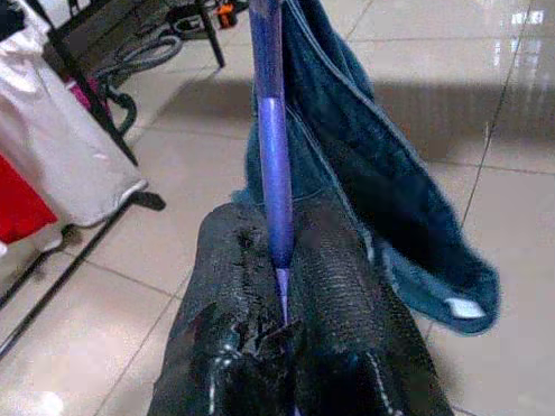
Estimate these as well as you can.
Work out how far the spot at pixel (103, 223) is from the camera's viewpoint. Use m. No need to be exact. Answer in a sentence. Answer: The distance from the camera to the spot at pixel (103, 223) is 1.30 m.
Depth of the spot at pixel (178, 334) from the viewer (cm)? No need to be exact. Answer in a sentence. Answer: The camera sees the spot at pixel (178, 334) at a depth of 6 cm.
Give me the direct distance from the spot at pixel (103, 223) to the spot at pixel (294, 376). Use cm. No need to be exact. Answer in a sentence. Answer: A straight line from the spot at pixel (103, 223) to the spot at pixel (294, 376) would be 133 cm long.
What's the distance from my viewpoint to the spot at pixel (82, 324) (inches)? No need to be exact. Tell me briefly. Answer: The depth of the spot at pixel (82, 324) is 43 in.
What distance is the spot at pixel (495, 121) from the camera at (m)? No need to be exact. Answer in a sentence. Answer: Seen from the camera, the spot at pixel (495, 121) lies at a depth of 1.09 m.
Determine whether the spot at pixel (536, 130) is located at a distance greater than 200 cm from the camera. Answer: Nope
